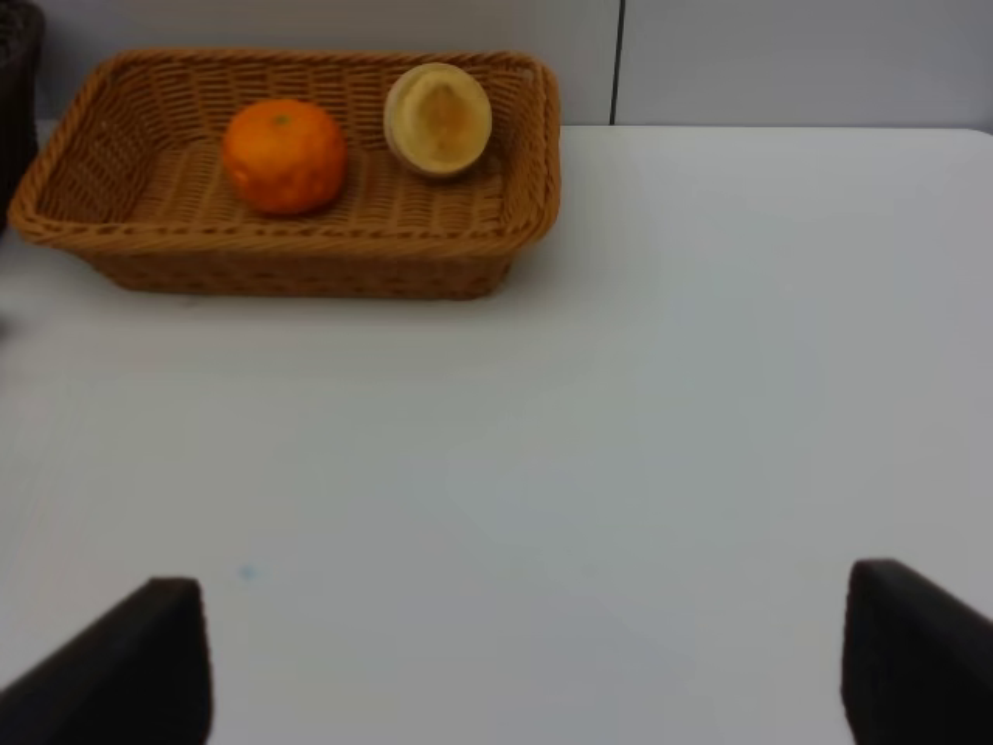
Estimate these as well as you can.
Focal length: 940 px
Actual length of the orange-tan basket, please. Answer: Based on the photo, the length of the orange-tan basket is estimated at 31.6 centimeters.
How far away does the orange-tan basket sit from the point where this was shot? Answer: The camera is separated from the orange-tan basket by 56.2 centimeters.
